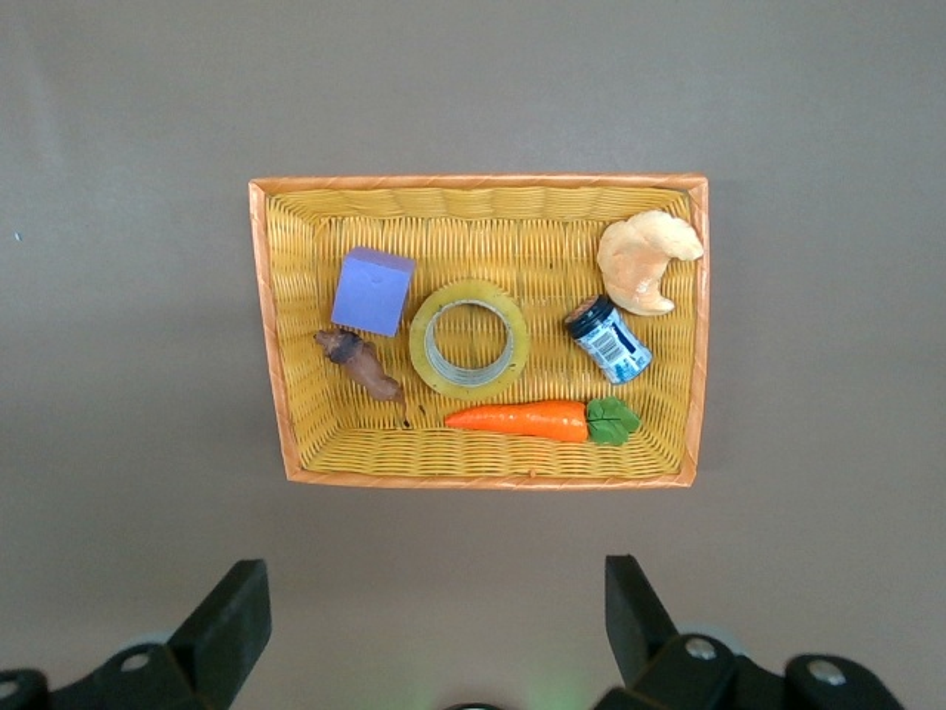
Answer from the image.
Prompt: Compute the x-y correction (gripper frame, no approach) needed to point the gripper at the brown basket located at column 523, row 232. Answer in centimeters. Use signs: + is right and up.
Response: [6.0, 13.3]

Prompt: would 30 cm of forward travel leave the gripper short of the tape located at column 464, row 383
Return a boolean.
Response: True

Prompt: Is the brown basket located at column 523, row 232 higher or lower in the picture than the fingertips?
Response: Higher

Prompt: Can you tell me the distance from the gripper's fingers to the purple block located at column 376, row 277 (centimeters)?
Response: 36.4

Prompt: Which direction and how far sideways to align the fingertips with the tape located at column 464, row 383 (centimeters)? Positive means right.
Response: 0.4

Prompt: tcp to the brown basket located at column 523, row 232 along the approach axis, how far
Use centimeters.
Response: 40.3

